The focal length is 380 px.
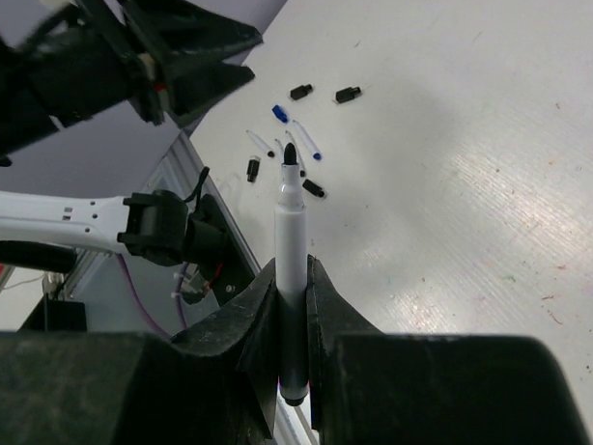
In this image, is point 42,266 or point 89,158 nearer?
point 89,158

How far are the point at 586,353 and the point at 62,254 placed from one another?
1016mm

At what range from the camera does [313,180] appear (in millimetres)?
504

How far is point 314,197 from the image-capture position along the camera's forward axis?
1.626 ft

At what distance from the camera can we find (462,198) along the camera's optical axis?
370mm

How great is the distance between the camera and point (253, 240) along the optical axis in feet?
1.801

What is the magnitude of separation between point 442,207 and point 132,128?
584 millimetres

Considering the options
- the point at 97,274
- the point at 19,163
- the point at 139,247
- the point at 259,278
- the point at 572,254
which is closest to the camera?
the point at 259,278

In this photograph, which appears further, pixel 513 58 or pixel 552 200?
pixel 513 58

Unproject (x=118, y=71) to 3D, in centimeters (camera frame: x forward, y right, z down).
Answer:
(26.5, -12.4, -10.5)

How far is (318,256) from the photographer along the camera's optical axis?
18.36 inches

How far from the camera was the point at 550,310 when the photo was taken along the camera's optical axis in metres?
0.299

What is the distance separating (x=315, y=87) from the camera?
549 mm

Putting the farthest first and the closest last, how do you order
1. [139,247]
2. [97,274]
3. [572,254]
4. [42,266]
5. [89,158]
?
[42,266] > [97,274] > [89,158] > [139,247] > [572,254]

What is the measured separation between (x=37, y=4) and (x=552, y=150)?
0.659 m

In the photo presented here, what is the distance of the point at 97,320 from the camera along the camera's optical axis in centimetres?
78.8

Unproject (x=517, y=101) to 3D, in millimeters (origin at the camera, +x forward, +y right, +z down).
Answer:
(359, 215, -118)

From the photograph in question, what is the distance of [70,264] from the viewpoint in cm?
94.0

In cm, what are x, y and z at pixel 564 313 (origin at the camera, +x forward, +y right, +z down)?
(29.3, 21.3, 7.2)

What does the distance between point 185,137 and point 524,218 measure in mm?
614

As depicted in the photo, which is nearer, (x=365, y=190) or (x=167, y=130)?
(x=365, y=190)

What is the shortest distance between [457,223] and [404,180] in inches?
3.10

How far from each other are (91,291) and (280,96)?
60.2cm
